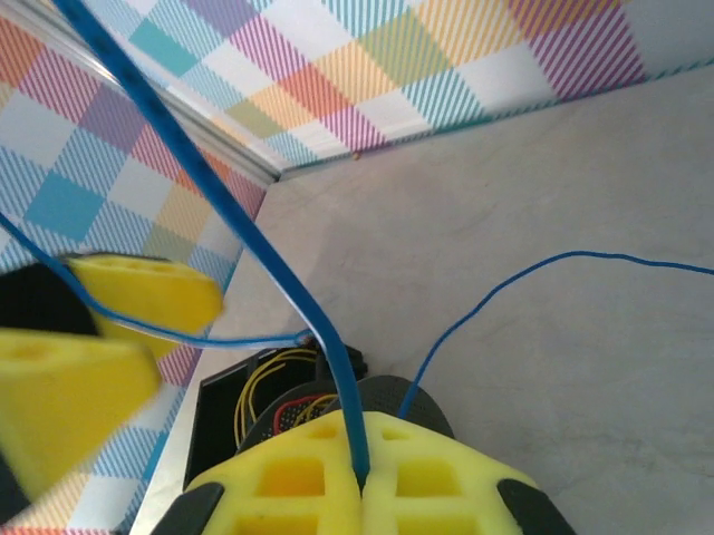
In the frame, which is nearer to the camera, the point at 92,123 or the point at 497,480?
the point at 497,480

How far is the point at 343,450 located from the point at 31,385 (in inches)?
3.05

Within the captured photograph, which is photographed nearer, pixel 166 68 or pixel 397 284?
pixel 397 284

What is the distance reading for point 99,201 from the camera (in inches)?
29.04

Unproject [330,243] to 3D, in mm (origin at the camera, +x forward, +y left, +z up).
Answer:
(672, 32, 39)

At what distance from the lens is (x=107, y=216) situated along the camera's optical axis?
0.75 metres

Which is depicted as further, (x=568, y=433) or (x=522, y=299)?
(x=522, y=299)

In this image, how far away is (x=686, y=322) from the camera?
1.042 ft

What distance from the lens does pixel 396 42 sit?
0.51 metres

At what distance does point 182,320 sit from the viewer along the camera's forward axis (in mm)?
188

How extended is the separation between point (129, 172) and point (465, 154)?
57.8 cm

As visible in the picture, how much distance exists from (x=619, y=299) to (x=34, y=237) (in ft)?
2.58

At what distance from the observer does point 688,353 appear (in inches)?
12.18

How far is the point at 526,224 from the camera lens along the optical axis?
17.63 inches

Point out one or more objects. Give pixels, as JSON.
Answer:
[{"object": "blue cable", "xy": [254, 236]}]

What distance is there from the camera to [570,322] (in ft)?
1.23

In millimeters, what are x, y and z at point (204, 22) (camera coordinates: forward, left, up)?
(583, 197, 331)

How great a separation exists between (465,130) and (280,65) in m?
0.27
